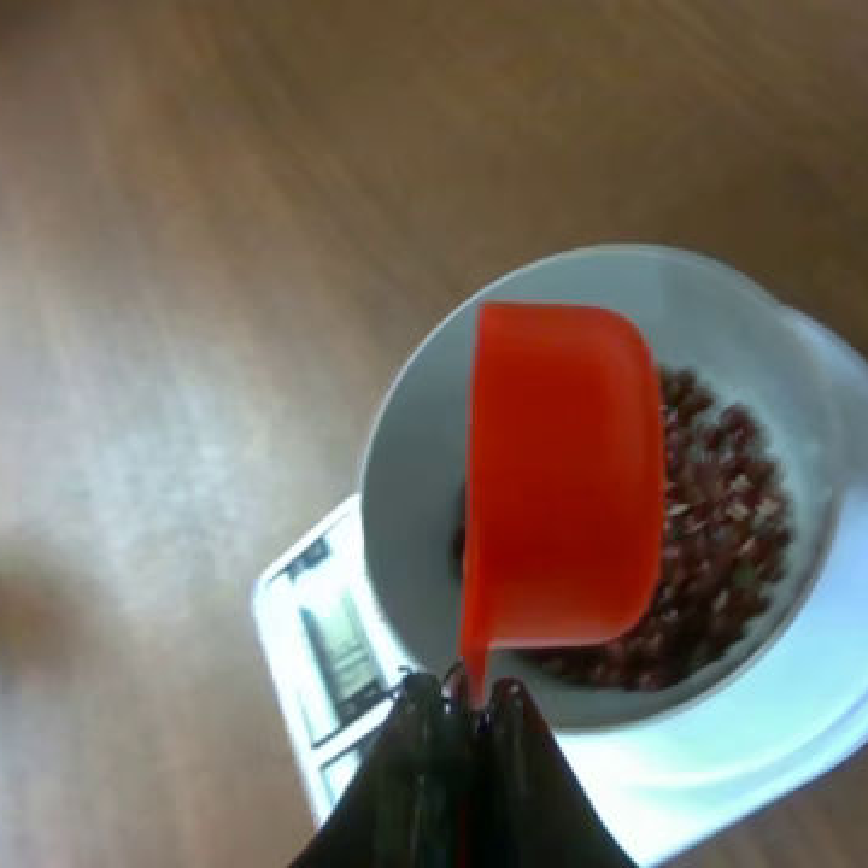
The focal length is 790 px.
* **foreground pick, the scale vs the orange plastic scoop:** the orange plastic scoop
* **max dimension of the orange plastic scoop:** 5.4 cm
* **the scale located at (782,724) → the orange plastic scoop located at (567,466) length:** 11.8 cm
* **width (the orange plastic scoop):** 3.0 cm
* **viewer distance to the bowl:** 20.2 cm
